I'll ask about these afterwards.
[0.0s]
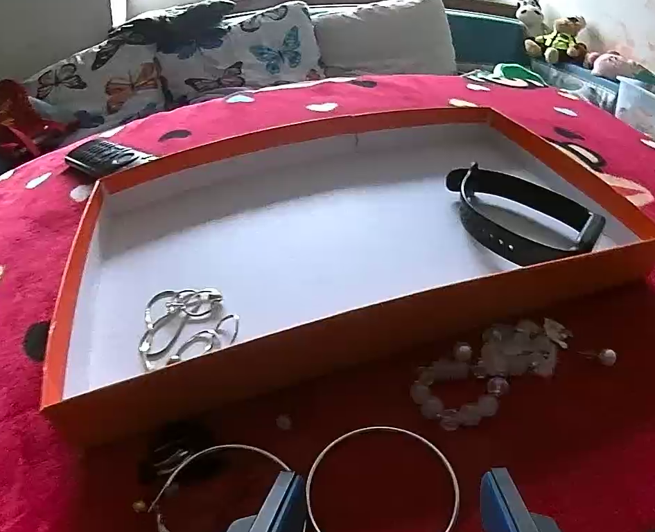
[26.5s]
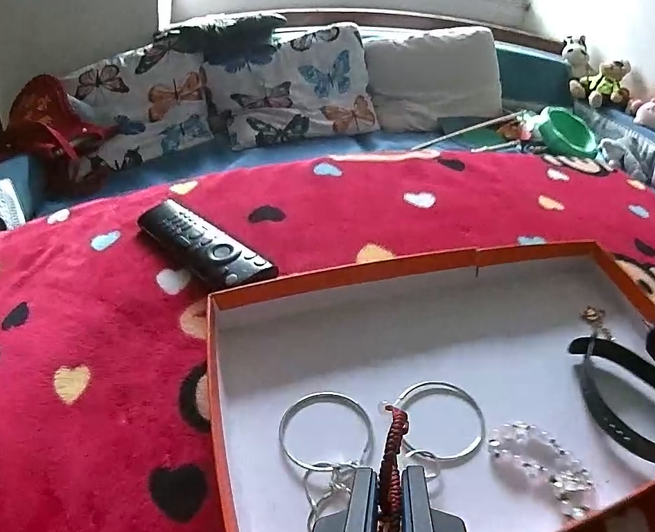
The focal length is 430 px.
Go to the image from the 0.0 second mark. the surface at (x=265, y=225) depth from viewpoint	9 inches
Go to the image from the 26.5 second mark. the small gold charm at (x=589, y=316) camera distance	11 inches
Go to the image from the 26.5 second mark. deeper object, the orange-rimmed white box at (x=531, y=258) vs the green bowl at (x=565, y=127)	the green bowl
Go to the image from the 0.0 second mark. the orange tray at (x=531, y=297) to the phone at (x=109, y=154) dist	14 inches
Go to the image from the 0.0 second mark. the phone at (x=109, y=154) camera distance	13 inches
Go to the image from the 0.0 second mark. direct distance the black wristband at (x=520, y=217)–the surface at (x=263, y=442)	8 inches
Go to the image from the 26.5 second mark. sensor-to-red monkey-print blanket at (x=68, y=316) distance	11 inches
